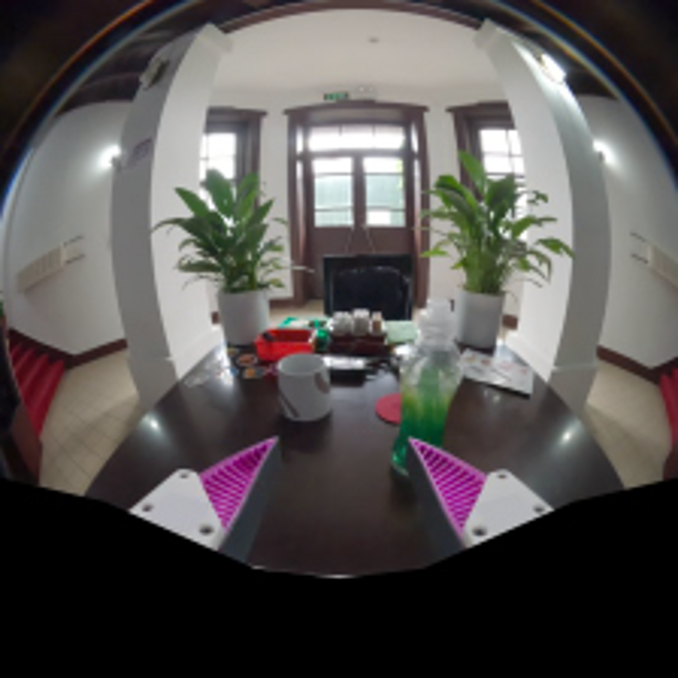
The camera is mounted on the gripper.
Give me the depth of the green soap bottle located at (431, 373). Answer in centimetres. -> Depth: 25.2 centimeters.
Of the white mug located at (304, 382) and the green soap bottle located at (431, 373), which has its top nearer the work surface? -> The white mug is less tall.
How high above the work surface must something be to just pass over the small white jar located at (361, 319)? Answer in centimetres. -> Its top is 8.7 centimeters up.
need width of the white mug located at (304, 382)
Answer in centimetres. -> Around 8.0 centimeters, I'd say.
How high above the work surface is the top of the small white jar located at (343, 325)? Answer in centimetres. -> It reaches 8.1 centimeters.
